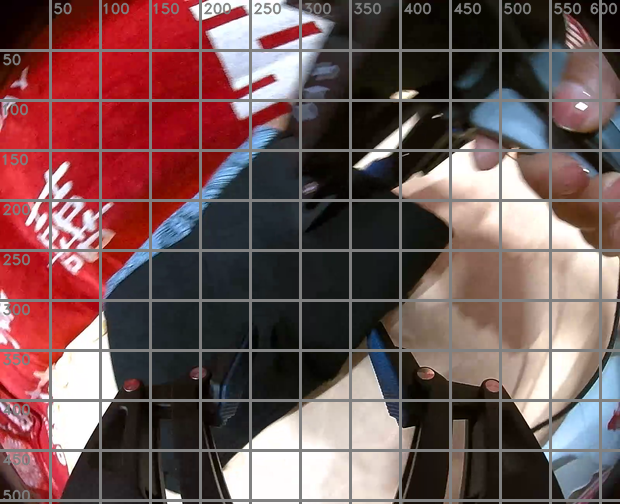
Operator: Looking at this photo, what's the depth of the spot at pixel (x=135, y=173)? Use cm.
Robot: 18.2 cm.
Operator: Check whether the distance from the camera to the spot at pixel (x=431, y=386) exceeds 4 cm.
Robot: Yes.
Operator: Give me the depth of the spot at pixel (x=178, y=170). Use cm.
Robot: 20.8 cm.
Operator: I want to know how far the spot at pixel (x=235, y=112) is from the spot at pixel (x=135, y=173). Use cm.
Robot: 12.0 cm.
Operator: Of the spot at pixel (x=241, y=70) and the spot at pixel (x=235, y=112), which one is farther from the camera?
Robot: The spot at pixel (x=235, y=112).
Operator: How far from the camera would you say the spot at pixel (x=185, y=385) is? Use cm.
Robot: 7.2 cm.
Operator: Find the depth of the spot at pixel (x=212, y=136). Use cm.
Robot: 20.3 cm.
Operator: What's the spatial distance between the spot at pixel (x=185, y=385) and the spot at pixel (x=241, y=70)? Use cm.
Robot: 25.2 cm.
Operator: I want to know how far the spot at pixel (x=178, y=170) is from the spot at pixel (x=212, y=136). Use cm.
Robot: 5.0 cm.
